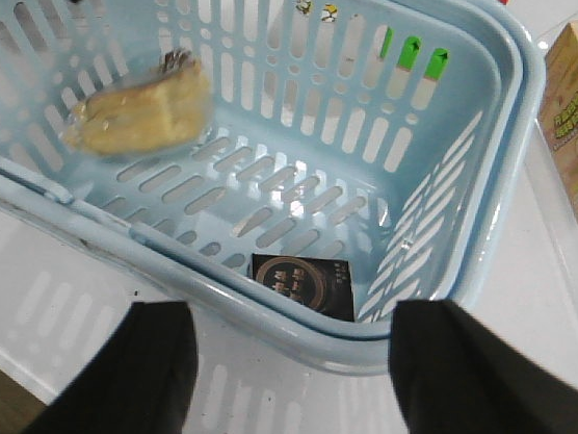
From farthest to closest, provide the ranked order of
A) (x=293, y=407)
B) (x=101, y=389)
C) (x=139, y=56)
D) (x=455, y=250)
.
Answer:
(x=139, y=56)
(x=293, y=407)
(x=455, y=250)
(x=101, y=389)

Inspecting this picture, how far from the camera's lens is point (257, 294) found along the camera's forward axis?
20.6cm

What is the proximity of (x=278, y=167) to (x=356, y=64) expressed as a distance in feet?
0.408

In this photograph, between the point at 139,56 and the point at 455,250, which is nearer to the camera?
the point at 455,250

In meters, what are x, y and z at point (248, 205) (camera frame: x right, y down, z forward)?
(-0.033, -0.010, 0.425)

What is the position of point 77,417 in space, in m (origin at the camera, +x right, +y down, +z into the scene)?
(-0.032, 0.030, 0.078)

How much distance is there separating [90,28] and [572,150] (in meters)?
0.400

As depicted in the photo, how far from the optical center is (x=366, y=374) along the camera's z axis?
0.202 meters

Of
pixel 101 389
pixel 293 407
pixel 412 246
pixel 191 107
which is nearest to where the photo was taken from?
pixel 101 389

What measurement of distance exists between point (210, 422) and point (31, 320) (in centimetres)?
15.2

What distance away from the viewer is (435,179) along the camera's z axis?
1.110 ft

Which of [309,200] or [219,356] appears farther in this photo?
[309,200]

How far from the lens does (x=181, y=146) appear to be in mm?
446

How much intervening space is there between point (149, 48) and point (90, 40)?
57 millimetres

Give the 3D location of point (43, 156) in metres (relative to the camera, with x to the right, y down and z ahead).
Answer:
(-0.184, -0.045, 0.381)

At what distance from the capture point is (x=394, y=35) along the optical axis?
1.055 ft

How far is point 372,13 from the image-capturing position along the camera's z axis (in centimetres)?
31.6

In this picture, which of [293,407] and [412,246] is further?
[293,407]

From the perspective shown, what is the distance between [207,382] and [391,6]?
0.914 feet

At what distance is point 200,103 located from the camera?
1.326 ft

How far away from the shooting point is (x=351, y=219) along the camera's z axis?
42.7 cm

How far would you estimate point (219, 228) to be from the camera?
0.413m

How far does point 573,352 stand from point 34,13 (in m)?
0.447
